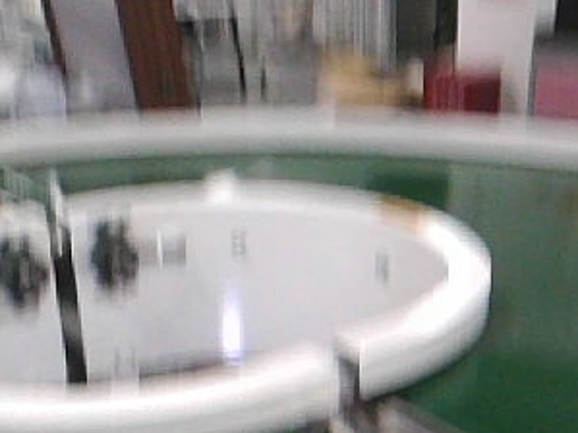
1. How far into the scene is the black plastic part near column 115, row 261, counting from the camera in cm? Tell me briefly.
About 115.3 centimeters.
